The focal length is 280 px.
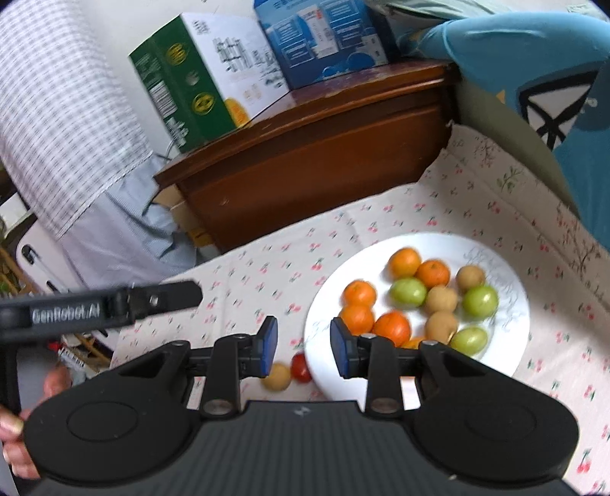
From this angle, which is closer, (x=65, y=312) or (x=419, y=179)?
(x=65, y=312)

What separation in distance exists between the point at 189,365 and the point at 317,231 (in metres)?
0.327

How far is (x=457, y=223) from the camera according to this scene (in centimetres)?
30.2

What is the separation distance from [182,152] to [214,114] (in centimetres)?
8.8

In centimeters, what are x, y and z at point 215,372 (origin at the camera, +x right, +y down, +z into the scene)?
(-2.4, 3.2, 7.2)

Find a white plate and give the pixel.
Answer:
(323,317)

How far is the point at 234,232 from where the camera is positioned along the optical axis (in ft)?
1.614

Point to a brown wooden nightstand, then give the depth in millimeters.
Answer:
(316, 160), 395 millimeters

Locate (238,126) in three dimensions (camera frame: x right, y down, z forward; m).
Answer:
(-0.088, -0.180, 0.357)

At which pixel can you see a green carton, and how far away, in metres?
(190, 76), 0.309 metres

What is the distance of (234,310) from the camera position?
34.4cm

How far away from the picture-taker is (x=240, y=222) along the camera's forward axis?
47.8 centimetres

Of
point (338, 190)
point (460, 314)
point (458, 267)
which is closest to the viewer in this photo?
point (460, 314)

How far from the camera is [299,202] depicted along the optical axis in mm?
444

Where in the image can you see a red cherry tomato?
(301, 368)

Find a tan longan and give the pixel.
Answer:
[277,377]

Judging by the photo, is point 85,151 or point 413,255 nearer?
point 413,255

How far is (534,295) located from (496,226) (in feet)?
0.308

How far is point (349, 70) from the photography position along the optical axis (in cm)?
47.6

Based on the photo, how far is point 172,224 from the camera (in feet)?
2.098

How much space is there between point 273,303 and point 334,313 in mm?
86

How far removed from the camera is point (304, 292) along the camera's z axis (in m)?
0.322
